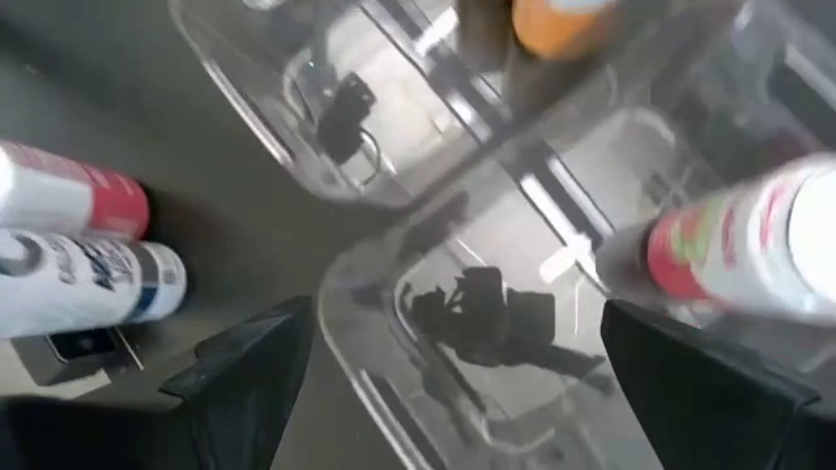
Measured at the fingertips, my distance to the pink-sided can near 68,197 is 272 mm.
